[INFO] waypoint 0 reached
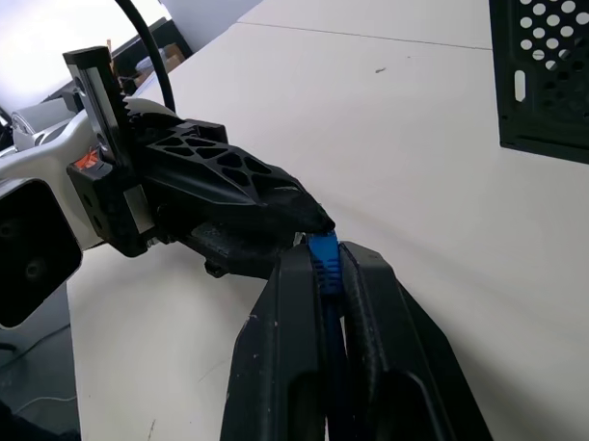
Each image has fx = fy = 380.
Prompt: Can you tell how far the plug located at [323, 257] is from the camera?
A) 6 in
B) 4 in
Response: B) 4 in

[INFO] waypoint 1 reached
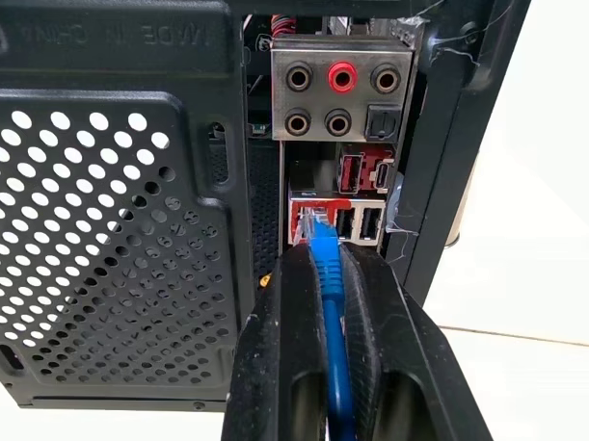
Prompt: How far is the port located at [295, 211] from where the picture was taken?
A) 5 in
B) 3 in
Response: A) 5 in

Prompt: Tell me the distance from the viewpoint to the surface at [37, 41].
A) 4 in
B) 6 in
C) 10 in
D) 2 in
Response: A) 4 in

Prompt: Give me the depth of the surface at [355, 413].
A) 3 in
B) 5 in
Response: A) 3 in

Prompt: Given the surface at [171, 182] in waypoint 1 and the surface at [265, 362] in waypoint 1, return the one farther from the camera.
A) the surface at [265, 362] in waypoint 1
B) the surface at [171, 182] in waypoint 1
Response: B) the surface at [171, 182] in waypoint 1

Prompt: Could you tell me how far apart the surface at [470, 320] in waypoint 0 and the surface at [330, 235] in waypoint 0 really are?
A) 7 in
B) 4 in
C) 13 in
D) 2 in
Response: B) 4 in

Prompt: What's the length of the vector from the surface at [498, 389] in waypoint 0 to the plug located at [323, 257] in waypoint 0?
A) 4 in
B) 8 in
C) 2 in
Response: A) 4 in

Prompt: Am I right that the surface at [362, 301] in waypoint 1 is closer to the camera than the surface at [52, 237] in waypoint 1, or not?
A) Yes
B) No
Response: A) Yes

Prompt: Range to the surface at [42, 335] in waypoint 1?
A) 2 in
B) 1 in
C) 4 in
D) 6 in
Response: D) 6 in

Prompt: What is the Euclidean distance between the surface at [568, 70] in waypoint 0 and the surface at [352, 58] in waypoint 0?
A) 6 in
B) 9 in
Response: B) 9 in

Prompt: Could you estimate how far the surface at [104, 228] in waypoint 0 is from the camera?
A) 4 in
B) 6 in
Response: B) 6 in

